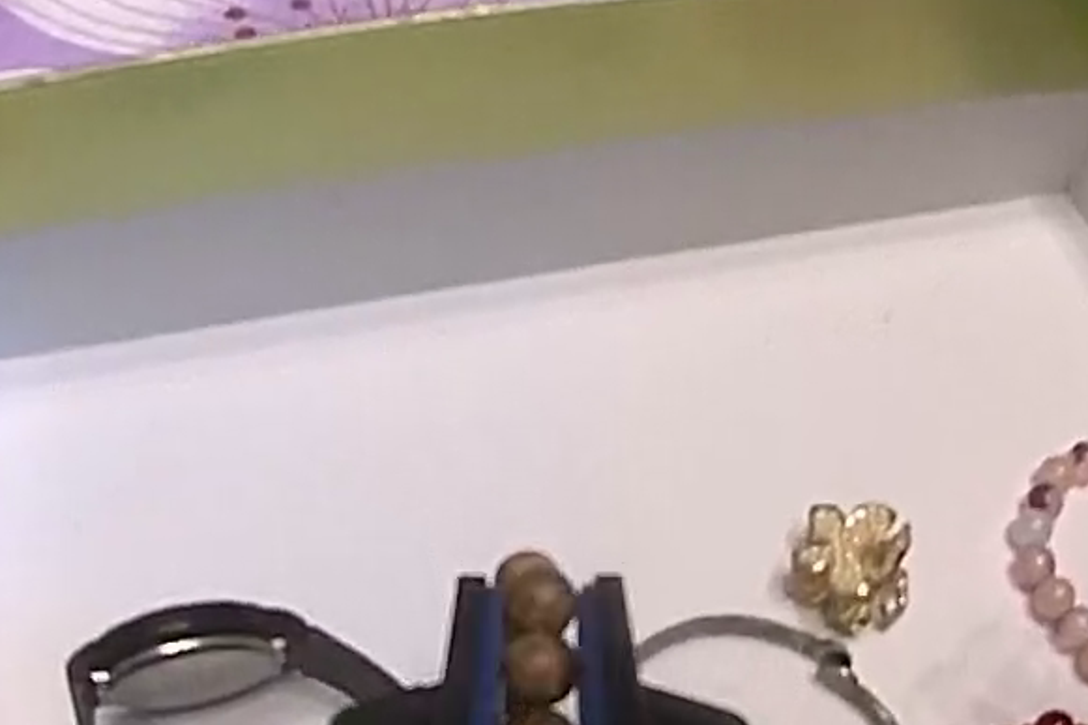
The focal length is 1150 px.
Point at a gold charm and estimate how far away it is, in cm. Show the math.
Location: (849, 559)
Edges: (843, 634), (851, 506)
Span in the image = sqrt((851 - 843)^2 + (634 - 506)^2) = 128 px
Real span: about 2.3 cm
Depth = focal length * real span / span in the image = 1150 * 2.3 / 128 = 20.7 cm
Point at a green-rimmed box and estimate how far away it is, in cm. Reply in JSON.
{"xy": [319, 321], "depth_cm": 23.6}
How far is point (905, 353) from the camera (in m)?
0.240
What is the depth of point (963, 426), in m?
0.229
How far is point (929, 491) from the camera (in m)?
0.220
